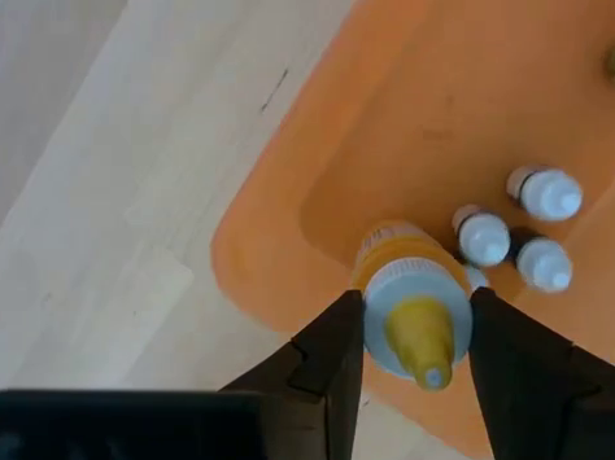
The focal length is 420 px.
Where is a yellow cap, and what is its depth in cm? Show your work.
Position in the image: (419, 324)
Endpoints: (388, 343), (452, 343)
Size in pixels = 452 - 388 = 64 px
Real size: about 1.3 cm
Depth = focal length * real size / size in pixels = 420 * 1.3 / 64 = 8.5 cm
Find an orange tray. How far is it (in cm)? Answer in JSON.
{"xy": [457, 91], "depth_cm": 17.7}
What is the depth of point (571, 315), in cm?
19.5
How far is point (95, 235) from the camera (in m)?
0.204
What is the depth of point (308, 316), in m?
0.205
